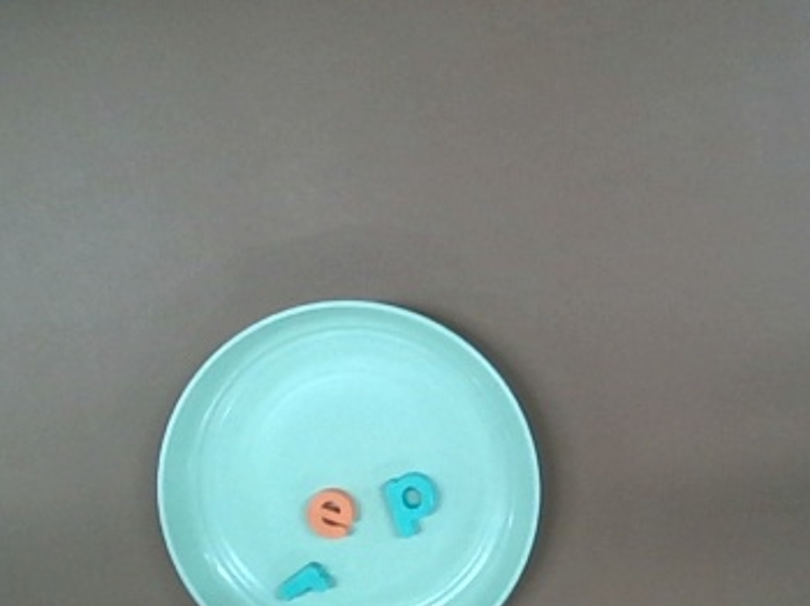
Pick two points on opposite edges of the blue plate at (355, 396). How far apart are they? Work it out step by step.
True size ≈ 19.9 cm
Edge pixels: (160, 489), (540, 489)
Size in pixels = 540 - 160 = 380 px
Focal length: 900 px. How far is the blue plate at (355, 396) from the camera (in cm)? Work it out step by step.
Depth = focal length * true size / size in pixels = 900 * 19.9 / 380 = 47.1 cm
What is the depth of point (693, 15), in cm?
47.0
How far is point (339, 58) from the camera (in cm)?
47.6
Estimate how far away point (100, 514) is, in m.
0.494
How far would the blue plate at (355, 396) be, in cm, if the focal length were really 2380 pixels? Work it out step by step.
Depth = focal length * true size / size in pixels = 2380 * 19.9 / 380 = 124.6 cm
